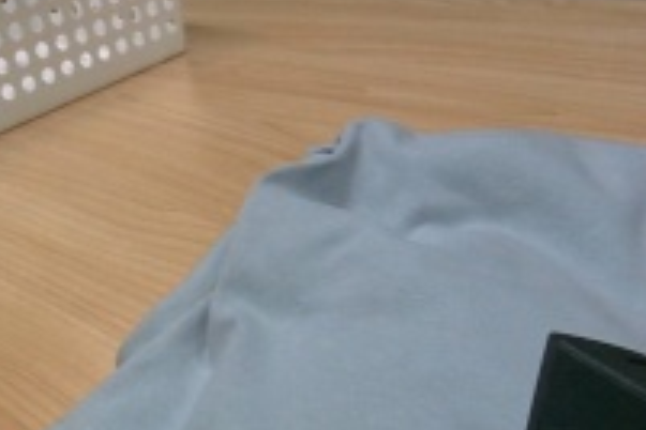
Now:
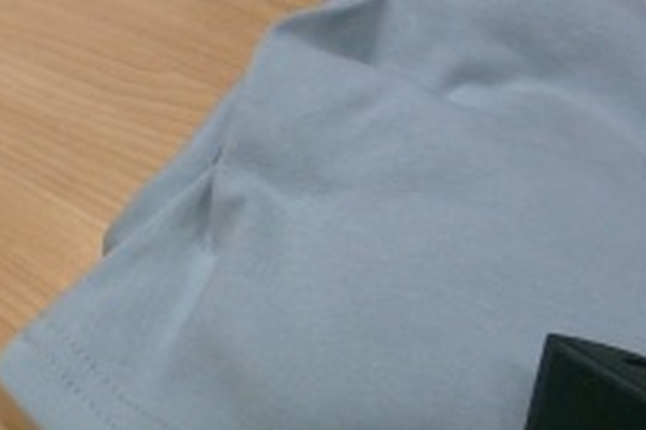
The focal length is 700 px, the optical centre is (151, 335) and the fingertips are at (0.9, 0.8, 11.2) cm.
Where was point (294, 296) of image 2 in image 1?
[275, 402]
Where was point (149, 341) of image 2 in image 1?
out of view
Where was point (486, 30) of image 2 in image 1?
[442, 180]
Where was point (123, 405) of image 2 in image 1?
out of view
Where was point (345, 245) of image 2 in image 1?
[319, 359]
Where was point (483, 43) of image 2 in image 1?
[439, 190]
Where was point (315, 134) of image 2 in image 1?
[295, 266]
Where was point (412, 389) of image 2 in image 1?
out of view
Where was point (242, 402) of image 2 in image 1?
out of view
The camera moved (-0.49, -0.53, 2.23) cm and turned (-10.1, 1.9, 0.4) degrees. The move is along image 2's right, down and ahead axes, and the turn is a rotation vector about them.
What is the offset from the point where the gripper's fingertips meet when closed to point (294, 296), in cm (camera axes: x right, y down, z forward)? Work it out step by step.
Same point in image 1: (275, 402)
Lens distortion: small
Without the rotation = (275, 402) rotated by (10.1, -1.9, -0.4) degrees = (251, 277)
Disparity in x = 251 − 294 = -43 px
Pixels from centre = 251 − 151 = 100 px
Depth = (focal length × move right − pixels from centre × move ahead) ÷ disparity = (700 × (-0.49) − 100 × 2.23) ÷ (-43) = (-343 − 223) ÷ (-43) = -566 ÷ (-43) = 13.2 cm
Right of the camera = (x − centre x) × depth ÷ focal length = (294 − 151) × 13.2 ÷ 700 = 2.7 cm
Down from the camera = (y − centre y) × depth ÷ focal length = (296 − 335) × 13.2 ÷ 700 = -0.7 cm
Offset = (right, down, depth) − fingertips = (2.7, -0.7, 13.2) − (0.9, 0.8, 11.2) = (1.8, -1.5, 2.0) cm
Between the fingers? no
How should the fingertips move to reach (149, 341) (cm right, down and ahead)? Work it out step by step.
Same point in image 1: out of view, so can't triangulate
Estimated depth ≈ 14.9 cm
Right of the camera = (x − centre x) × depth ÷ focal length = (149 − 151) × 14.9 ÷ 700 = 0.0 cm
Down from the camera = (y − centre y) × depth ÷ focal length = (341 − 335) × 14.9 ÷ 700 = 0.1 cm
Offset = (right, down, depth) − fingertips = (0.0, 0.1, 14.9) − (0.9, 0.8, 11.2) = (-0.9, -0.7, 3.7) cm
Between the fingers? no
